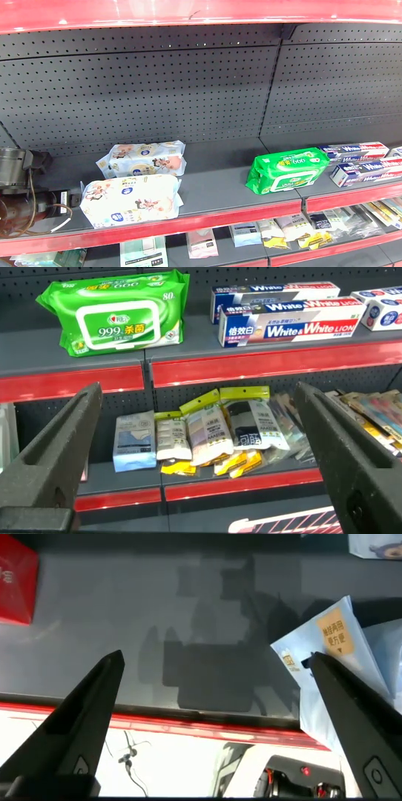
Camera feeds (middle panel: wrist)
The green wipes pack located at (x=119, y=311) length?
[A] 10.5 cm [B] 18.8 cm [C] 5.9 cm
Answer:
[B]
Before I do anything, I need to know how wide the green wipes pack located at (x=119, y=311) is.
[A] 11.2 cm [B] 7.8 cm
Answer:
[A]
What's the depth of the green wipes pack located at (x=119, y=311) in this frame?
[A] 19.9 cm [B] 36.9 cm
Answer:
[B]
